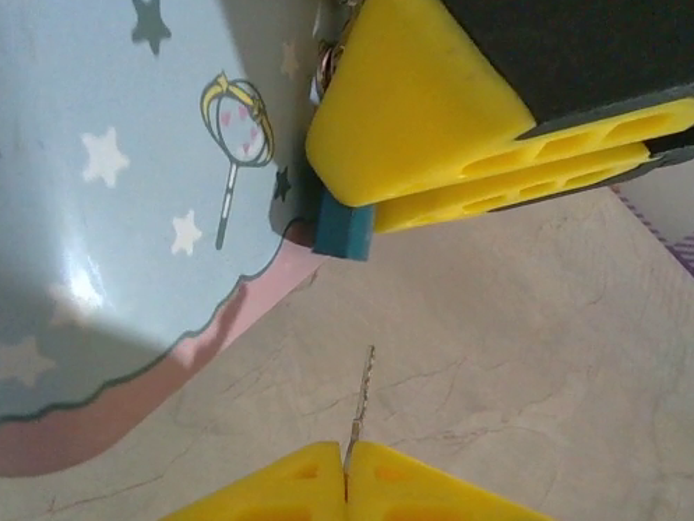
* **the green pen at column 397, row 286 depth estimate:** not in view
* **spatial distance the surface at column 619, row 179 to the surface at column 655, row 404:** 28.9 centimeters
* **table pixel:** column 531, row 351
